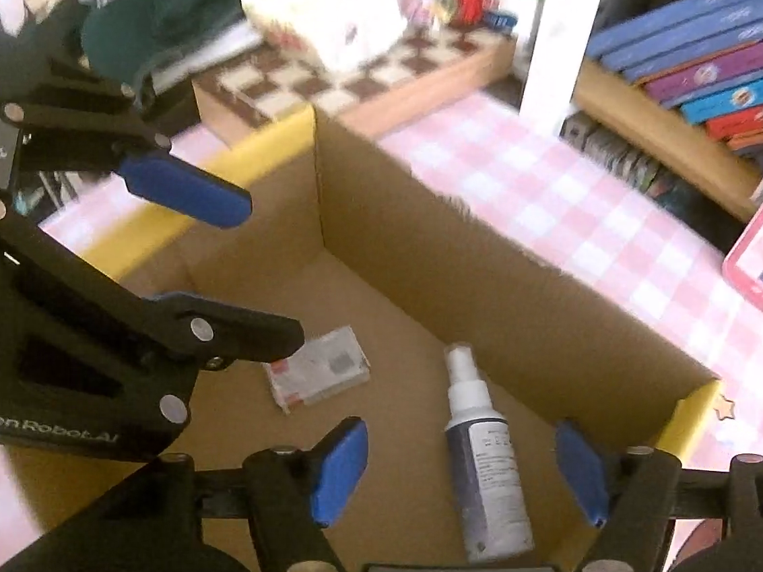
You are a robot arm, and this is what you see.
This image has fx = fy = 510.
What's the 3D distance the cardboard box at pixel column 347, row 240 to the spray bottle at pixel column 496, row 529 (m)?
0.188
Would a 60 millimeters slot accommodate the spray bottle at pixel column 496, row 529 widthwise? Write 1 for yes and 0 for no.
1
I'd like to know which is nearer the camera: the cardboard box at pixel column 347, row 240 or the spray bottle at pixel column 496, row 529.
spray bottle
